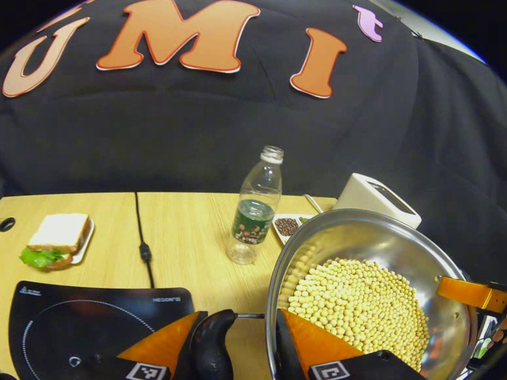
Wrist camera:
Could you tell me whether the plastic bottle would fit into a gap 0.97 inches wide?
Nope
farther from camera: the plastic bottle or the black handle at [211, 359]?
The plastic bottle
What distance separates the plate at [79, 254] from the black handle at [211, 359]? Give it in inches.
12.7 inches
